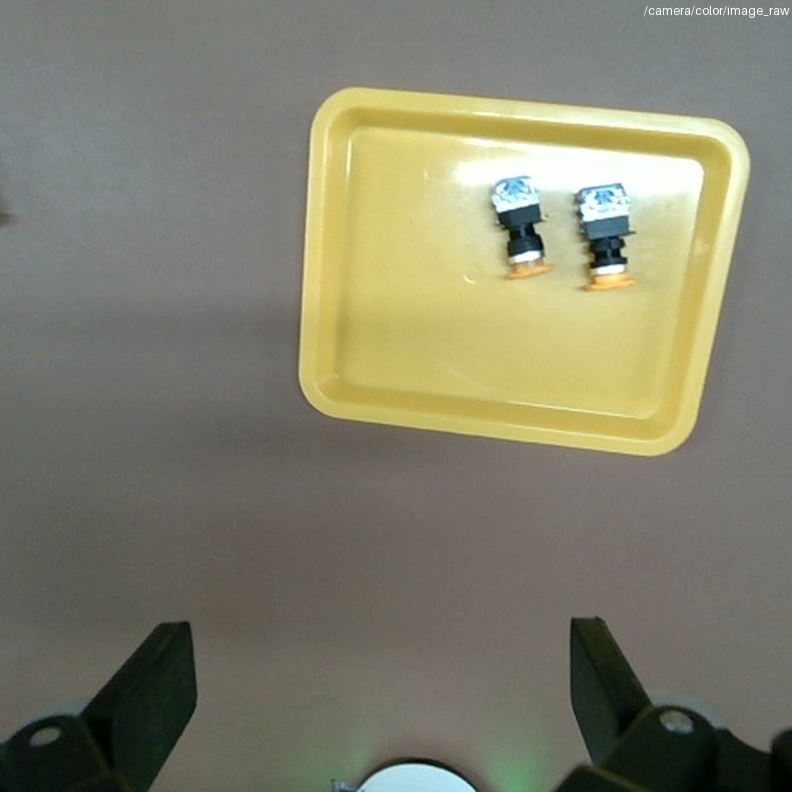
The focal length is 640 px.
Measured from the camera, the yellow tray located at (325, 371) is 55.7 centimeters away.
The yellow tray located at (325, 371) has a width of 33.2 centimeters.
